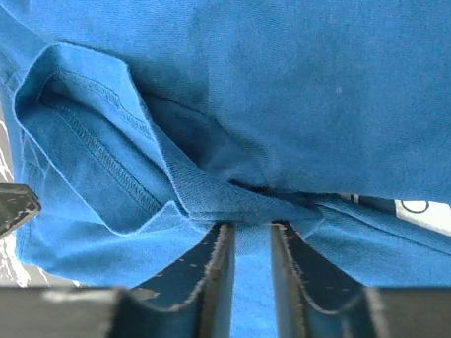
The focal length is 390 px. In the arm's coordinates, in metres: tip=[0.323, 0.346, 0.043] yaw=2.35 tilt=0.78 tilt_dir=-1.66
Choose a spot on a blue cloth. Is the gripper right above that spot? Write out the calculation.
Blue cloth: pixel (194, 79)
Where the gripper would land: (255, 220)
Error right in the picture ≈ -0.030 m
Error up in the picture ≈ 0.054 m
Picture right, in the arm's axes = (cos(yaw), sin(yaw)) = (cos(2.35), sin(2.35)) = (-0.703, 0.711)
Picture up, in the arm's axes = (-sin(yaw), cos(yaw)) = (-0.711, -0.703)
Move = error right × picture right + error up × picture up = -0.030 × (-0.703, 0.711) + 0.054 × (-0.711, -0.703) = (-0.017, -0.059) m
Target = tip + move = (0.323, 0.346) + (-0.017, -0.059) = (0.306, 0.287) m
Length of the move = √((-0.017)² + (-0.059)²) = 0.061 m
Lined up (within 0.02 m)? 0.061 ≥ 0.02, so no
